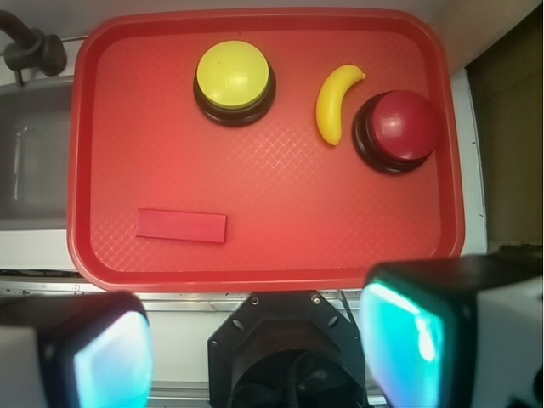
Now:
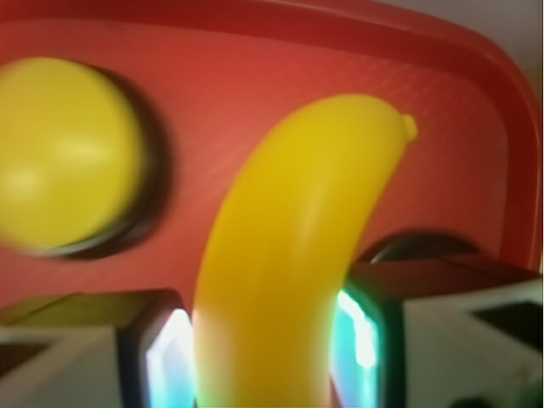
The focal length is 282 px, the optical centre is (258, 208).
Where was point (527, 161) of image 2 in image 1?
[434, 62]
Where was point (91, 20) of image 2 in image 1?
[224, 31]
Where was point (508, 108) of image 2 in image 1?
[420, 41]
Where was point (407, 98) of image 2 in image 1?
[369, 45]
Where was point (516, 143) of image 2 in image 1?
[427, 56]
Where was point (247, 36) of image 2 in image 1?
[294, 30]
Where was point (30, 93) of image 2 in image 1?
[223, 55]
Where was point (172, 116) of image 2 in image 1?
[267, 67]
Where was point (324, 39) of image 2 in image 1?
[327, 26]
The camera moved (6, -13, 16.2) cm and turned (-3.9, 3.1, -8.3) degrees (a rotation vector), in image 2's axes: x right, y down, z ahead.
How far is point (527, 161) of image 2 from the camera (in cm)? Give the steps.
Same point in image 1: (434, 62)
Lens distortion: too large to triangulate
Depth by eye: about 13.7 cm
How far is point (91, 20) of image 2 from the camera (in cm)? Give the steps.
Same point in image 1: (224, 31)
Lens distortion: too large to triangulate
Depth by eye: about 13.0 cm
